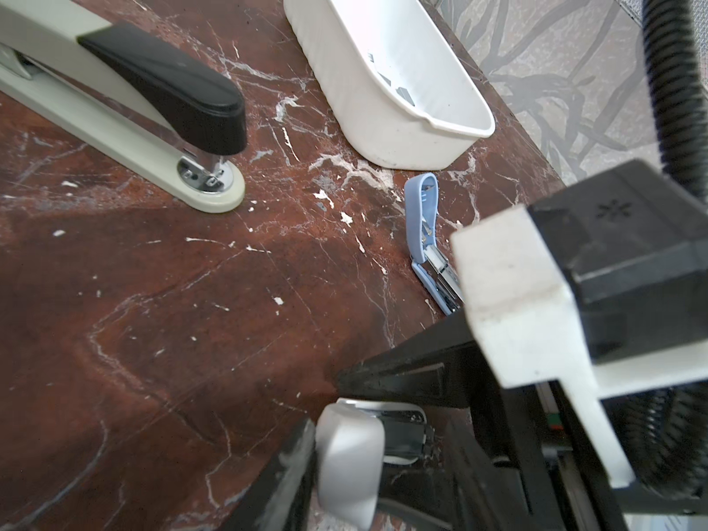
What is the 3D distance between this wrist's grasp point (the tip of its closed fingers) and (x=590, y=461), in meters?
0.074

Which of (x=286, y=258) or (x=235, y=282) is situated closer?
(x=235, y=282)

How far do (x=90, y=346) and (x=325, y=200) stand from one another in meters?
0.149

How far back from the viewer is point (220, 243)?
0.175 metres

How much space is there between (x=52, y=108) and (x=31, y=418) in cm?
13.5

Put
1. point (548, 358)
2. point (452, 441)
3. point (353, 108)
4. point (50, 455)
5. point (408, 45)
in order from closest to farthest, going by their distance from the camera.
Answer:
point (548, 358), point (452, 441), point (50, 455), point (353, 108), point (408, 45)

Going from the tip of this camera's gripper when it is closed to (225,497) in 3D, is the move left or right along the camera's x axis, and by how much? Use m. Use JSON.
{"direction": "left", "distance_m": 0.059}

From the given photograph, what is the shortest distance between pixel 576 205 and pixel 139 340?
16.5 centimetres

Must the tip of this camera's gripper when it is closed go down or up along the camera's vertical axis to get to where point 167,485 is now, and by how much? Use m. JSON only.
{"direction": "down", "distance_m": 0.028}

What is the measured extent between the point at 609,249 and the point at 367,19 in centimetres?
43.2

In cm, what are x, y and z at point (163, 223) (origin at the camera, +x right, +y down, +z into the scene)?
(-9.9, -2.1, 16.6)

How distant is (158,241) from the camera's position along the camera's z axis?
16.0 cm

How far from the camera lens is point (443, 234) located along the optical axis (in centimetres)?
27.7

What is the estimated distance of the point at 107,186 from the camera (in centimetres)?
16.2

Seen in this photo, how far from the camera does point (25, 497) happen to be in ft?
0.346

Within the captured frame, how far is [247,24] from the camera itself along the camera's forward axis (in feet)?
0.926

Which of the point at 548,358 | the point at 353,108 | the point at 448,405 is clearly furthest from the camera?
the point at 353,108

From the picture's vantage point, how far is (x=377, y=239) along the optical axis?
0.766 ft

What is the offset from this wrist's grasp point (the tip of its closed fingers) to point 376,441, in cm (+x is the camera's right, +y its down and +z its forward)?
(0.0, 0.0, -0.3)

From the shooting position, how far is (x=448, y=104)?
33.1cm

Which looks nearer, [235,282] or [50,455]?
[50,455]

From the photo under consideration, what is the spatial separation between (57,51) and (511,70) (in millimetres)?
743

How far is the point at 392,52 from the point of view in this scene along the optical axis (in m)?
0.378

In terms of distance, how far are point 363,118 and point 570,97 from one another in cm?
56.3

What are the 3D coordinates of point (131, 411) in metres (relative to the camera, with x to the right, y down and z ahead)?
(-0.087, 0.054, 0.126)

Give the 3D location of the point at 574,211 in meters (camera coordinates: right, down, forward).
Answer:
(0.046, -0.010, 0.058)

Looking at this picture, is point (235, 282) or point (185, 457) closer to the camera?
point (185, 457)
